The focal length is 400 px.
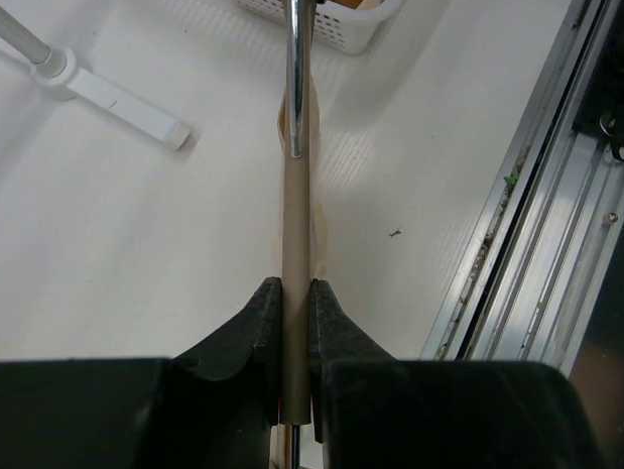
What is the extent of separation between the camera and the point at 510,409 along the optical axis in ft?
0.101

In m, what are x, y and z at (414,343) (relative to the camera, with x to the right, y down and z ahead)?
(0.100, 0.105, 0.379)

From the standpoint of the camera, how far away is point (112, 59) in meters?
0.473

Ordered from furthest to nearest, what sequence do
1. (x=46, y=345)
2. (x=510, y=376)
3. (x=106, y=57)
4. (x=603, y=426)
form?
1. (x=106, y=57)
2. (x=46, y=345)
3. (x=603, y=426)
4. (x=510, y=376)

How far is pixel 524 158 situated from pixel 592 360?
0.209 m

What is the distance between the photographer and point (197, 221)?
1.378ft

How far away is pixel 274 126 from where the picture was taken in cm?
43.9

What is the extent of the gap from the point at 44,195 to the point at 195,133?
181 millimetres

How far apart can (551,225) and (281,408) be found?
0.384 meters

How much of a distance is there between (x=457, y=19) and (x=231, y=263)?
14.88 inches

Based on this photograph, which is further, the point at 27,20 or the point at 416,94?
the point at 27,20

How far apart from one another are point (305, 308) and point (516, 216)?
1.149 ft

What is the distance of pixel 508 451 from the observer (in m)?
0.029

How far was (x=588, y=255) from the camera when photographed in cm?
38.3

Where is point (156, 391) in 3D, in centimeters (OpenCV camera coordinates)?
(-1.3, 1.3, 3.3)

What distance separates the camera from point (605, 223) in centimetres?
38.9

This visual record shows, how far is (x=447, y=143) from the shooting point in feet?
1.387

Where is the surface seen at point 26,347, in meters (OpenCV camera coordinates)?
(-0.293, 0.116, 0.399)

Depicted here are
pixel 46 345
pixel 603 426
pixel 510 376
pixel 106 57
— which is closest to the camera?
pixel 510 376

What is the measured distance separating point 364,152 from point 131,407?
41.3 centimetres

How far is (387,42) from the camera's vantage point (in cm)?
45.4

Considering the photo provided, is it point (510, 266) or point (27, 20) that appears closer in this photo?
point (510, 266)
